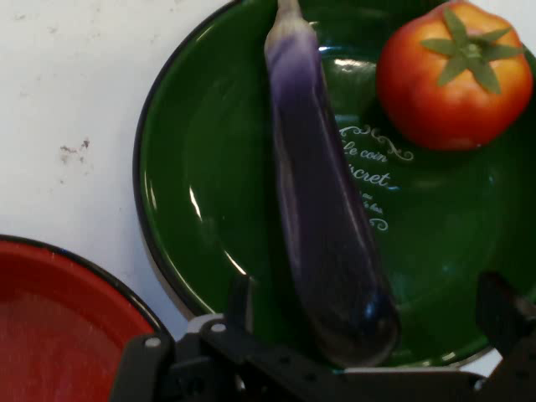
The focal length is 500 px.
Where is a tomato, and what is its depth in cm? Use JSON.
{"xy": [455, 75], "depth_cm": 23.8}
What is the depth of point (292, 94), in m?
0.26
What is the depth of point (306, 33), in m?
0.28
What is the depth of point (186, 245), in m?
0.26
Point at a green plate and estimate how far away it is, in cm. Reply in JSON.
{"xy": [453, 218], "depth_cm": 27.7}
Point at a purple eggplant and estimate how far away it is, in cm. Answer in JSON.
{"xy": [341, 285], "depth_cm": 21.5}
